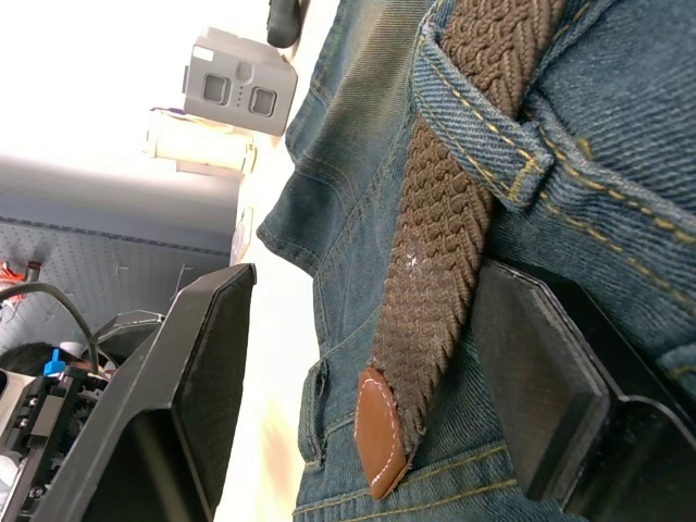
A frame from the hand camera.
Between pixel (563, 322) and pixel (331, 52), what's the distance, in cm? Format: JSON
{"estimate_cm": 32.8}
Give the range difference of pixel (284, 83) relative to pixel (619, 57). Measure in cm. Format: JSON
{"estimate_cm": 46.8}
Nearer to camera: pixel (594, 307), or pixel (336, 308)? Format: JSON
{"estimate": "pixel (594, 307)"}
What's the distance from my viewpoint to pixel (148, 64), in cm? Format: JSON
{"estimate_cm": 76.2}
